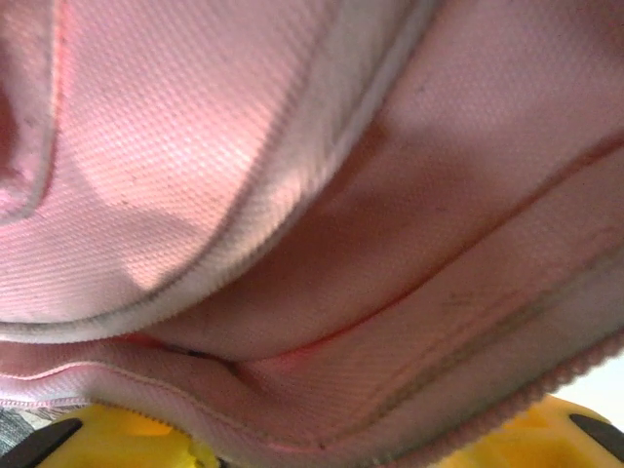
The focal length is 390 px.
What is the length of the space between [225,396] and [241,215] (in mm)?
31

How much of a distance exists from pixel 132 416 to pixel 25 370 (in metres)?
0.027

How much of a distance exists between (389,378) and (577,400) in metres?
0.089

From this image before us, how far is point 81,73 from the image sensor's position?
4.9cm

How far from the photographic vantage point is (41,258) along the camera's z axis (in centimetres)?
6.1

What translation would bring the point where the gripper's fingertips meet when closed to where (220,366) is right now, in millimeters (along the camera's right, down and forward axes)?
(-19, -11, -23)

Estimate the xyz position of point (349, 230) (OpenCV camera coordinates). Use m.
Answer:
(0.006, -0.001, 0.061)

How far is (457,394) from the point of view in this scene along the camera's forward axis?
0.050 meters

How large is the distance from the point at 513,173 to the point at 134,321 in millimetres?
63

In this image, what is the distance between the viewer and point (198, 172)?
0.168 feet

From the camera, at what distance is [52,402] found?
7.4 centimetres

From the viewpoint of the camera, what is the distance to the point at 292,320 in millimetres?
65

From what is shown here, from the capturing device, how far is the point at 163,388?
6.5 cm

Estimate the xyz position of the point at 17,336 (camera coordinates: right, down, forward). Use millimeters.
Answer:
(-54, 18, 70)

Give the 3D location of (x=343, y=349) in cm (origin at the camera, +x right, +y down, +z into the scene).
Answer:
(0.5, 1.7, 6.0)

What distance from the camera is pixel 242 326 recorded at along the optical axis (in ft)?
0.222

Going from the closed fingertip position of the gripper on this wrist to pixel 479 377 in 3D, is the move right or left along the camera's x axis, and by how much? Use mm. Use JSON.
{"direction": "right", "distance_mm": 19}

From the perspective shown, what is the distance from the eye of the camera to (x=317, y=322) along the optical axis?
0.208 ft

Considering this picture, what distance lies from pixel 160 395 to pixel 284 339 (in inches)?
0.90

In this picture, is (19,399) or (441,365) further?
(19,399)

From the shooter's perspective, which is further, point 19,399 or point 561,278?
point 19,399

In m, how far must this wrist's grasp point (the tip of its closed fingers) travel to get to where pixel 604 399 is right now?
0.080

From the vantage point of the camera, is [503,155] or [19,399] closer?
[503,155]

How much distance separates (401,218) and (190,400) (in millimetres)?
45
